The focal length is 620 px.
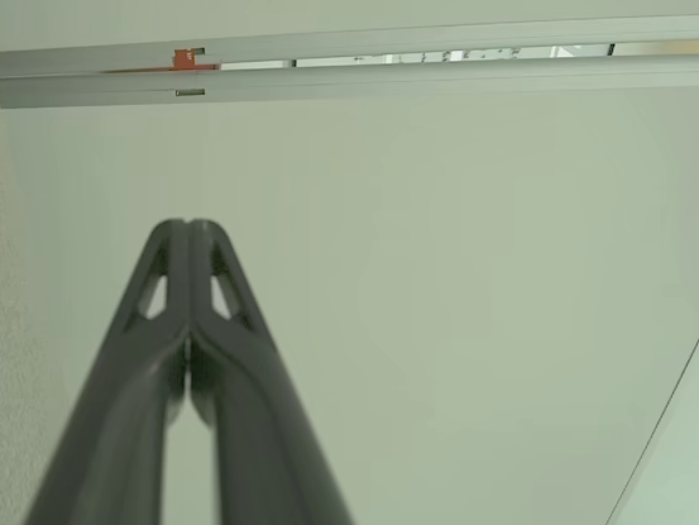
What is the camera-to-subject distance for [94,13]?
2.048 feet

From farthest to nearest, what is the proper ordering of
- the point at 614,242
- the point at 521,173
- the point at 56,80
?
1. the point at 614,242
2. the point at 521,173
3. the point at 56,80

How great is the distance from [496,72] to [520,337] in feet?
1.322

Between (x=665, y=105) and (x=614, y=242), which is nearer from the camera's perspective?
(x=665, y=105)

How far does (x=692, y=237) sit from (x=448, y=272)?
30.0cm

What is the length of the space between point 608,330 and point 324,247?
42.0 cm

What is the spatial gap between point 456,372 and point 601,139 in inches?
15.25

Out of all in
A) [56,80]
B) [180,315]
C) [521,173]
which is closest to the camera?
[180,315]

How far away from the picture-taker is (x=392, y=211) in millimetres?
836

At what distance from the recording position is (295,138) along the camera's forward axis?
2.482ft

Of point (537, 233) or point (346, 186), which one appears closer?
point (346, 186)

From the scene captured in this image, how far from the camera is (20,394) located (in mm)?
385

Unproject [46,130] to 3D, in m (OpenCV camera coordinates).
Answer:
(-0.365, -0.161, 0.685)

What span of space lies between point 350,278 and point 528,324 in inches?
10.22

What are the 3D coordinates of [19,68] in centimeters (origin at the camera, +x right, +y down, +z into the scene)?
(-38.0, -22.9, 64.2)

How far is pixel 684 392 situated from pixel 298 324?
0.570m

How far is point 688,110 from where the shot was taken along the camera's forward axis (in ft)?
2.667

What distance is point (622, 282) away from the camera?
946 mm

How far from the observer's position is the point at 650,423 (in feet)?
3.632

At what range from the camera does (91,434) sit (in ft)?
0.199

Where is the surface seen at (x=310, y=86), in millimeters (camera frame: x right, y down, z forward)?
(-43, -205, 720)

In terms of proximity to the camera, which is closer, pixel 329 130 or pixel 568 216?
pixel 329 130

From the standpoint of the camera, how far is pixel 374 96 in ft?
2.437
